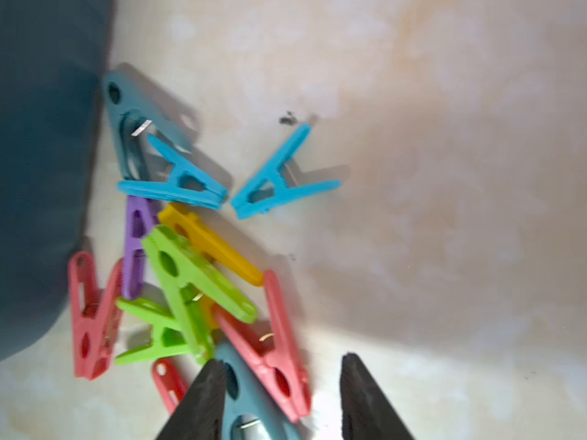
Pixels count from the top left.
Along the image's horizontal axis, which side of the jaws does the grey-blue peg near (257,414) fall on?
left
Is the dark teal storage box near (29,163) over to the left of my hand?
yes
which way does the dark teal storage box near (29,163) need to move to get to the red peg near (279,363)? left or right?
right
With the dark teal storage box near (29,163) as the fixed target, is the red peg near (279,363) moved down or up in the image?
up
